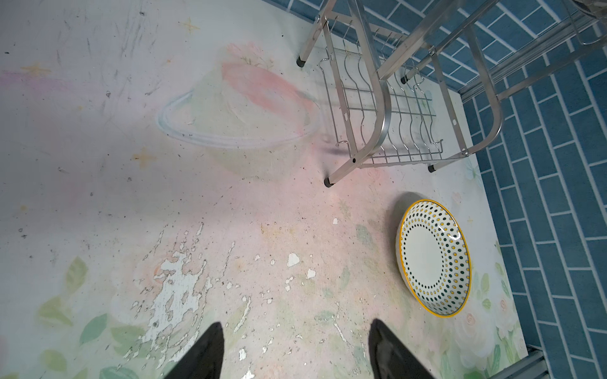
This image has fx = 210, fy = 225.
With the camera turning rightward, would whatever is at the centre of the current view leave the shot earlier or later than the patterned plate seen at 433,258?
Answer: earlier
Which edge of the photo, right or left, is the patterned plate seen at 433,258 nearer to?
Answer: right
